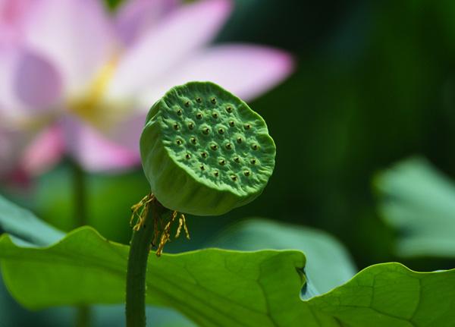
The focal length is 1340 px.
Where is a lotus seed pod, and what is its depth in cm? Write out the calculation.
Position in the image: (205, 150)
Edge pixels: (152, 106), (258, 194)
Span in pixels = sqrt((258 - 152)**2 + (194 - 106)**2) = 138 px
True span ~ 7.0 cm
Depth = focal length * true span / span in pixels = 1340 * 7.0 / 138 = 68.0 cm
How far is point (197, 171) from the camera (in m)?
0.67
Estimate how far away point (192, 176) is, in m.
0.67
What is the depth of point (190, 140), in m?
0.68
